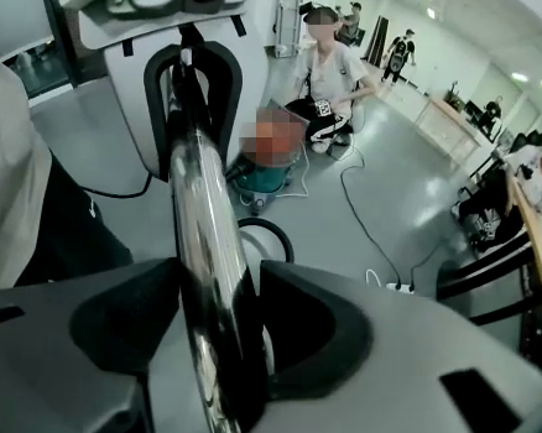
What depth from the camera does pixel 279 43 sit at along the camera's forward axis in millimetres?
2377

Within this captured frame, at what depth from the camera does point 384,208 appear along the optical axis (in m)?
1.392

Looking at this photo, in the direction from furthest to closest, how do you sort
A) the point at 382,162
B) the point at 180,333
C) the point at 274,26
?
the point at 274,26 > the point at 382,162 > the point at 180,333

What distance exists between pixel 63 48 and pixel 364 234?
3.246 m

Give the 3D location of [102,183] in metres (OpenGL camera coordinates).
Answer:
(-1.011, 0.152, -0.828)

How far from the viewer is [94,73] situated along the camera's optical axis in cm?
111.9

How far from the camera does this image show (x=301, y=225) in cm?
112.2

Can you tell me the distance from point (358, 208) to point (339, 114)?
0.641 metres

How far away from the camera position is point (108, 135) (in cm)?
97.5

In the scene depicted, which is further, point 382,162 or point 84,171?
point 382,162

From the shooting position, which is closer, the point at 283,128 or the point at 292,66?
the point at 283,128

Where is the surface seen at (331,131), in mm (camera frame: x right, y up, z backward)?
(409, 522, -1150)

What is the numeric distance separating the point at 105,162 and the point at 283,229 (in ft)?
4.033

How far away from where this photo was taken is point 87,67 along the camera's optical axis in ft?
3.260

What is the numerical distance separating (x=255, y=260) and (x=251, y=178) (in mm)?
408

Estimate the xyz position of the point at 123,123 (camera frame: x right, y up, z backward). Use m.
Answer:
(-1.176, 0.726, -1.066)

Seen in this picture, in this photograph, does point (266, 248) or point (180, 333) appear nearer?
point (180, 333)

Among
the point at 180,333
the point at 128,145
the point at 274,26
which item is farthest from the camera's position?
the point at 274,26

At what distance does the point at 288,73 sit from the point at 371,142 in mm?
1529

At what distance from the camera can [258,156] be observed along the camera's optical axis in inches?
31.48

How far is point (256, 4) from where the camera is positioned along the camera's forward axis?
1.646m

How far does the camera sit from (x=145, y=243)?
0.805m

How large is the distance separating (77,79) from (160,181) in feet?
6.511
